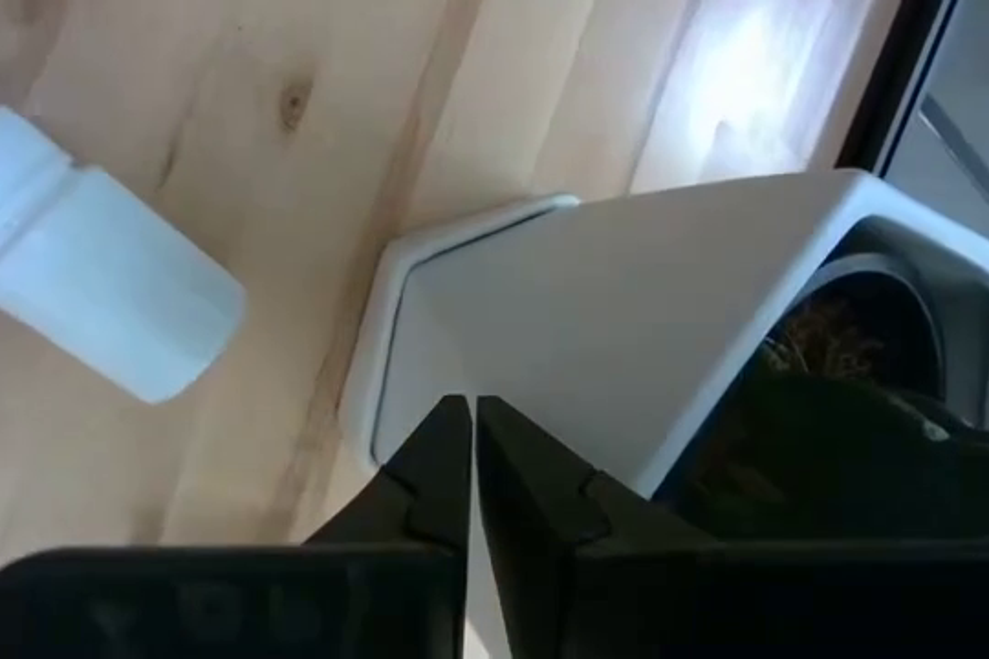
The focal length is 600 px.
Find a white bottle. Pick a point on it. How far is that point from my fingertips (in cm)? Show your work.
Where the fingertips would meet: pixel (486, 427), depth ≈ 10.9 cm
White bottle: pixel (88, 268), depth ≈ 13.3 cm
Ahead = object depth − fingertip depth = 13.3 − 10.9 = 2.4 cm
Right of the fingertips ≈ -8.6 cm
Down from the fingertips ≈ -3.1 cm
Total distance = √(ahead² + right² + down²) = √(2.4² + (-8.6)² + (-3.1)²) = 9.5 cm
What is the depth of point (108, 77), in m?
0.16
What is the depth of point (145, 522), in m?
0.19
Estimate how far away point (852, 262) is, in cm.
11.2
